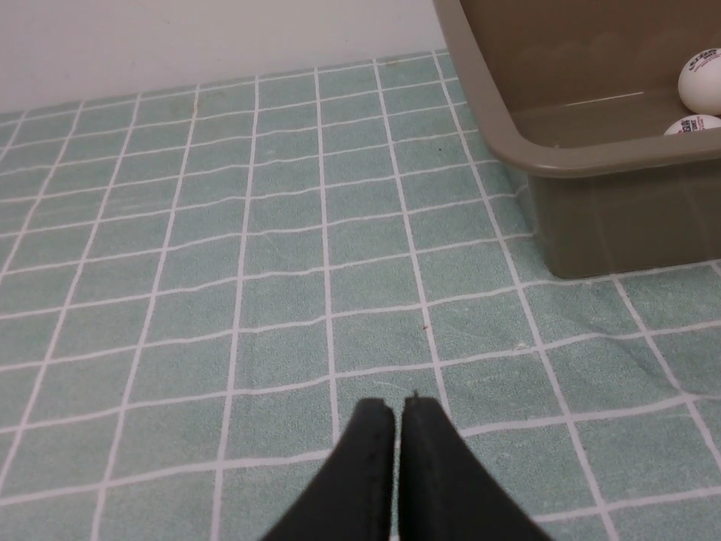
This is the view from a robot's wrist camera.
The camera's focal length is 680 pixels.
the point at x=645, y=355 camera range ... 11.3 inches
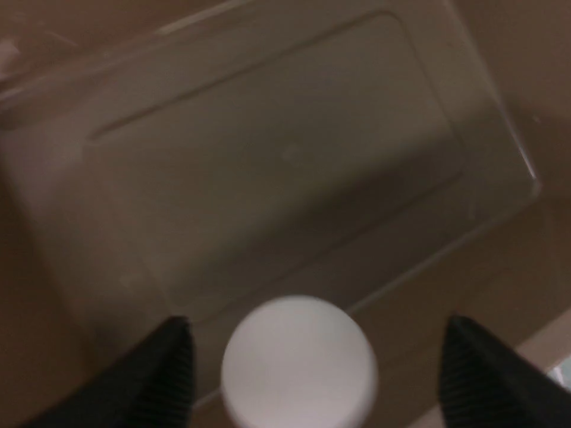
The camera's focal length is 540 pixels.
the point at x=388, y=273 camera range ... 10.6 inches
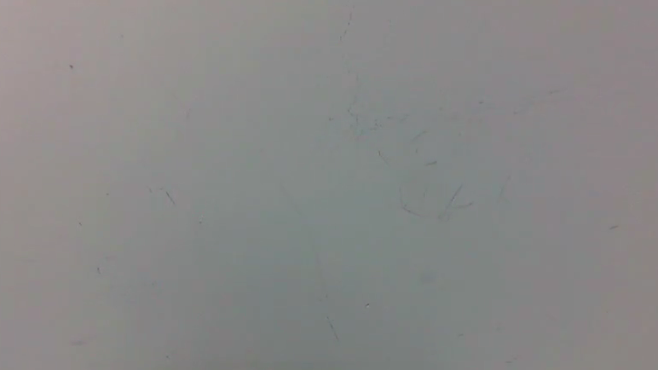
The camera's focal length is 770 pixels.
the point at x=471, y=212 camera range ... 24.3 inches
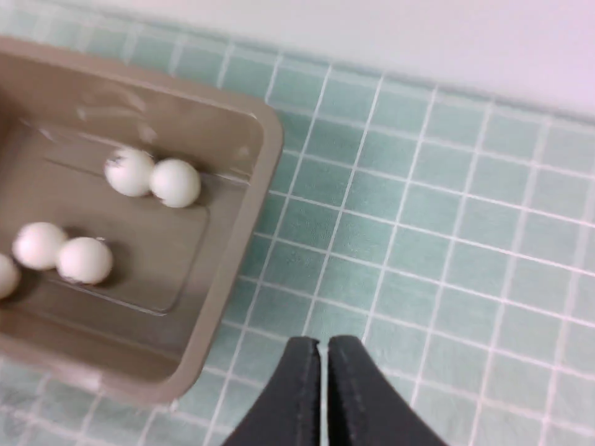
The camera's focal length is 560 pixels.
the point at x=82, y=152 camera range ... 21.1 inches
